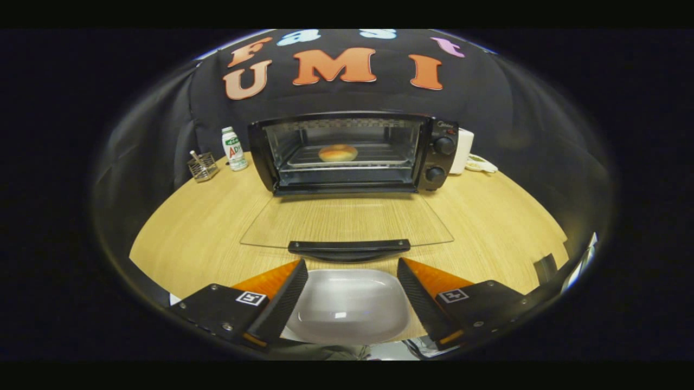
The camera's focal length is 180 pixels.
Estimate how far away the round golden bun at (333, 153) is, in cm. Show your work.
Actual size ≈ 7.5 cm
Opposite edges: (318, 153), (357, 153)
Size in the image = 357 - 318 = 39 px
Distance from the camera = focal length * actual size / size in the image = 180 * 7.5 / 39 = 34.6 cm
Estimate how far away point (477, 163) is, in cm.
51.2
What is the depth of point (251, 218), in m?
0.298
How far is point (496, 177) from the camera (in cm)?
44.3
